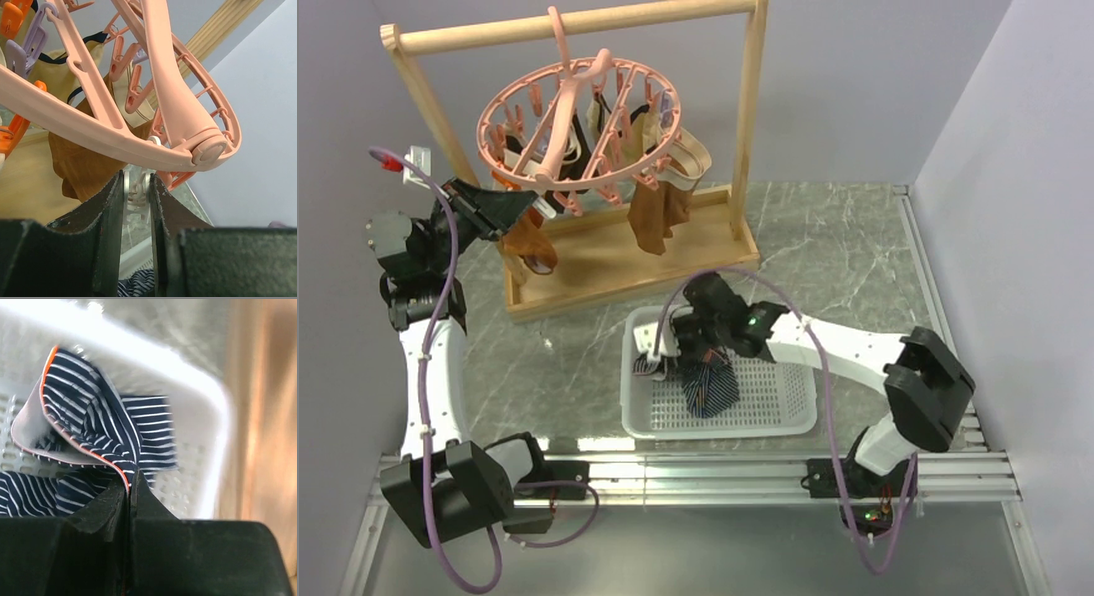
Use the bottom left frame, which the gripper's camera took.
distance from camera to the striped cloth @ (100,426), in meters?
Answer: 0.164
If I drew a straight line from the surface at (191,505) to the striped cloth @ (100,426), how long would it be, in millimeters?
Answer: 99
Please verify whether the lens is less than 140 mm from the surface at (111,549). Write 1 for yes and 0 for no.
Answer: 1
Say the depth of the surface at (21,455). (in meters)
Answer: 0.210
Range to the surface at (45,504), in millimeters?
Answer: 202
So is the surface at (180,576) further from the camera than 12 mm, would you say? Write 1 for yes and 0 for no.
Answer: 1
